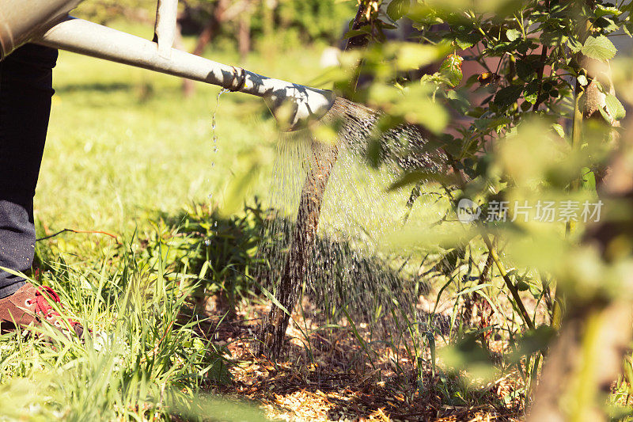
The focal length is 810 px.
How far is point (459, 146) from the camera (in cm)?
139.0
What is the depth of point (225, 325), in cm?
179.3
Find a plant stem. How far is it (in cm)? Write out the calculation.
Position in the image: (508, 282)
Edges: (483, 233), (532, 328)
Span in pixels = √((532 − 483)² + (328 − 233)²) = 107 px
Actual span ≈ 17.7 cm
Distance from the camera = focal length × actual span ÷ span in pixels = 810 × 17.7 ÷ 107 = 134.0 cm
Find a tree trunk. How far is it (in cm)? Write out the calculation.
Position in the image: (299, 249)
Edges: (269, 355), (327, 146)
Span in pixels = √((327 − 269)² + (355 − 146)²) = 217 px
Actual span ≈ 42.1 cm
Distance from the camera = focal length × actual span ÷ span in pixels = 810 × 42.1 ÷ 217 = 157.1 cm
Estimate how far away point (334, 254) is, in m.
1.856
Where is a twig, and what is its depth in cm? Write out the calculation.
Position in the image: (80, 231)
Edges: (36, 239), (115, 234)
Span in pixels = √((115 − 36)² + (239 − 234)²) = 79 px
Actual span ≈ 17.5 cm
Distance from the camera = focal length × actual span ÷ span in pixels = 810 × 17.5 ÷ 79 = 179.4 cm
